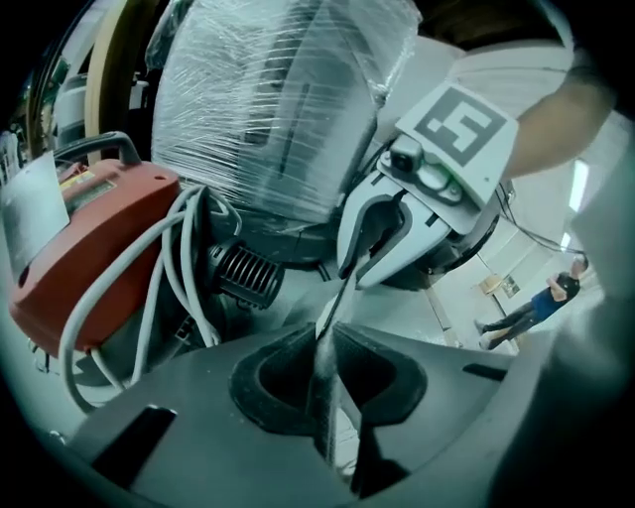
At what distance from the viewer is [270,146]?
30.2cm

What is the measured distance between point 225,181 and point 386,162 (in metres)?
0.393

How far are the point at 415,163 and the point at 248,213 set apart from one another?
43.1 centimetres

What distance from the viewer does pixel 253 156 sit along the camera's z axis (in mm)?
310

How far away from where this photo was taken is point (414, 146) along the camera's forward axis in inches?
3.53

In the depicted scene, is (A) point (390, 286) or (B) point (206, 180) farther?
(A) point (390, 286)

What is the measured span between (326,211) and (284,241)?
0.176 m

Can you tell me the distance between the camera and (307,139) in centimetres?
30.7

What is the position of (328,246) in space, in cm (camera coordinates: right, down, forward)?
(4.1, -2.5, 60.3)

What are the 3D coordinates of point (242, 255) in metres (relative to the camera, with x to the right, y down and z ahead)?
(-0.067, 0.002, 0.123)

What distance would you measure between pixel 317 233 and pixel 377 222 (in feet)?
1.227

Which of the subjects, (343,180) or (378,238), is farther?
(343,180)

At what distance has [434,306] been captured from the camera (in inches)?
33.34

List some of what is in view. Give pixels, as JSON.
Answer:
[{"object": "person", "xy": [536, 303]}, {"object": "sheet", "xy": [333, 309]}]

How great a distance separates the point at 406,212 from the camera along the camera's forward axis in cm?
11.8

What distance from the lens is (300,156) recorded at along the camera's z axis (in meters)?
0.331

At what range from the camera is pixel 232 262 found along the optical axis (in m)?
0.114

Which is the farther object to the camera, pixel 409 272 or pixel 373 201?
pixel 409 272
